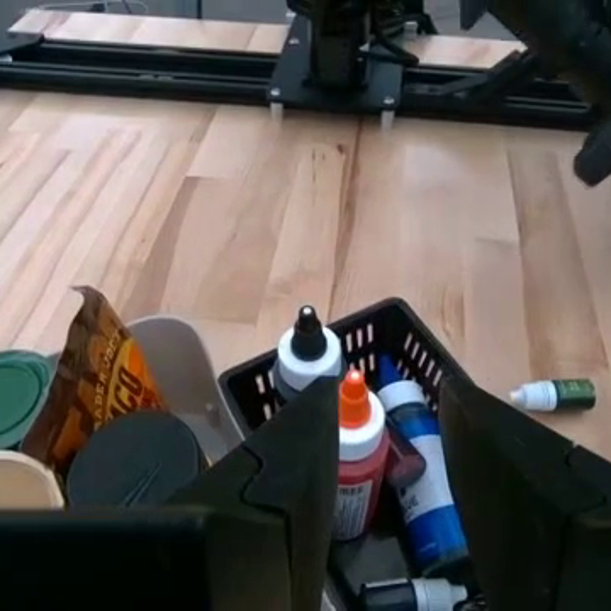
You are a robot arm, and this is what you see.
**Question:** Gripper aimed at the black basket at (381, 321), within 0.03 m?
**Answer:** no

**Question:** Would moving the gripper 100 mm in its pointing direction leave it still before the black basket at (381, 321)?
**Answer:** yes

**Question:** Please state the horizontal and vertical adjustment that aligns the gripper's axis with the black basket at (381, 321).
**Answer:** right 0.011 m / down 0.058 m

